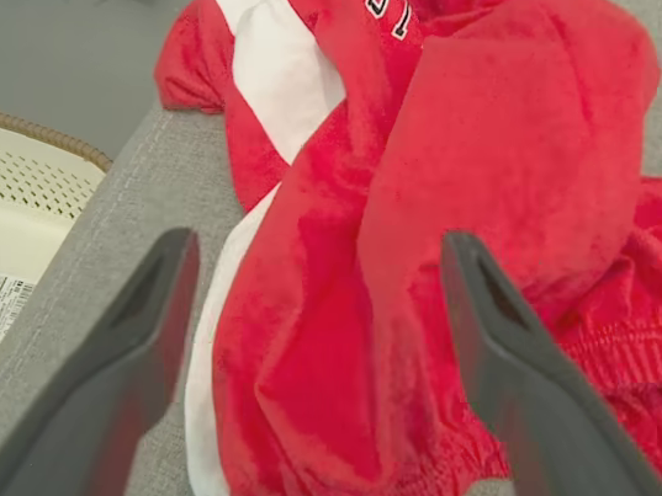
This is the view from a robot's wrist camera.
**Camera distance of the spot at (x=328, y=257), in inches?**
It's about 7.0 inches away.

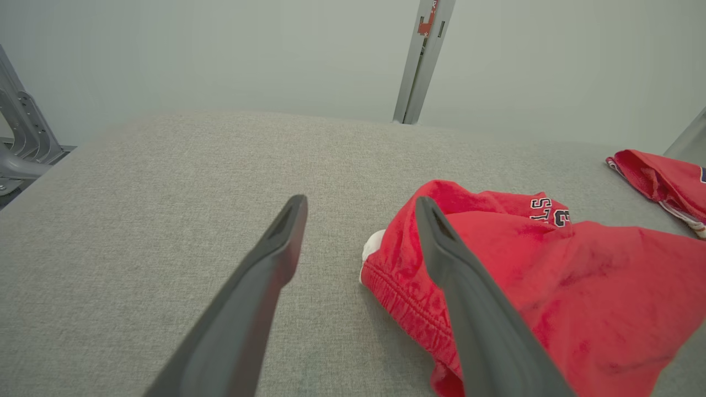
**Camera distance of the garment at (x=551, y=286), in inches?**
It's about 7.0 inches away.

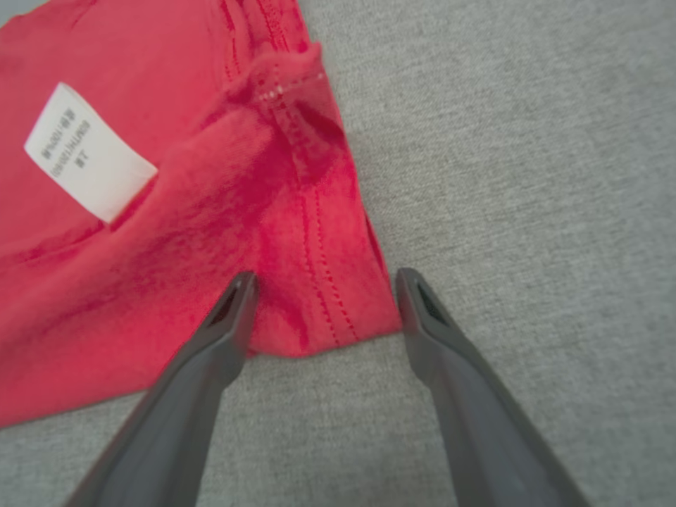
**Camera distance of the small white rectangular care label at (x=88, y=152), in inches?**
It's about 3.8 inches away.

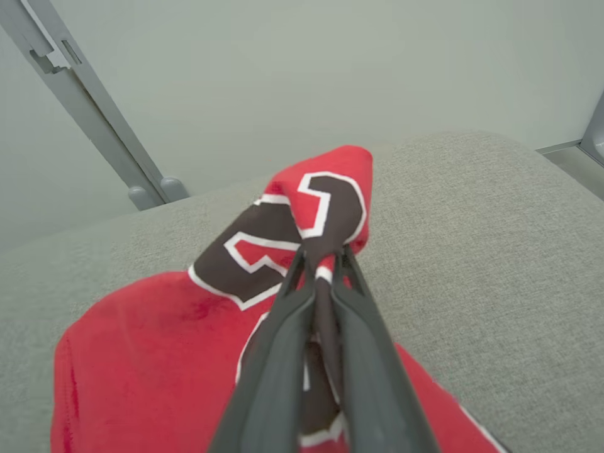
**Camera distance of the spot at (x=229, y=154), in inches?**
It's about 24.3 inches away.

